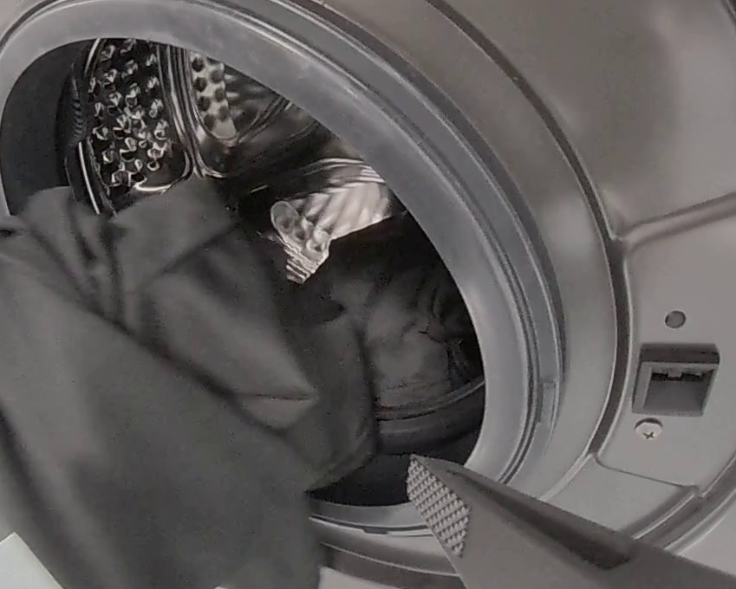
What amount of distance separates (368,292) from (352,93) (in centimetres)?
24.4

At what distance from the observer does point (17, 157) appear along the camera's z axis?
7.27 inches

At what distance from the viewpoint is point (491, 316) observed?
0.127 meters

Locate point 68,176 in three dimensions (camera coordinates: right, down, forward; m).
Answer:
(-0.196, -0.079, 0.248)

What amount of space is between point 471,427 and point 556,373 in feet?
0.405

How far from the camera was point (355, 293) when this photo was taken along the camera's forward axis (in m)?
0.340

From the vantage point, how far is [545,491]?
0.169m

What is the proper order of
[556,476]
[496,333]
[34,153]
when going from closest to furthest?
[496,333]
[556,476]
[34,153]

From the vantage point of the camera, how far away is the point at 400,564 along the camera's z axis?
278 mm

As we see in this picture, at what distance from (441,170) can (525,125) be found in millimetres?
21

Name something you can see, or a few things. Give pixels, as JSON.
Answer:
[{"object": "hanging cloth", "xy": [137, 436]}]

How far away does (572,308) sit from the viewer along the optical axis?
0.119 meters

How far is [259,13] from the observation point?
9.1 cm

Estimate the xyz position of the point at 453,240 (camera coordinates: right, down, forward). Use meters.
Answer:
(0.021, -0.013, 0.115)

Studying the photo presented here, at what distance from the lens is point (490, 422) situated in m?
0.156

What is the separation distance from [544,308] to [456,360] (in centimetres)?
20.8

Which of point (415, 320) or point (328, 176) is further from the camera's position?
point (328, 176)

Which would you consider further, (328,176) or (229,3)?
(328,176)
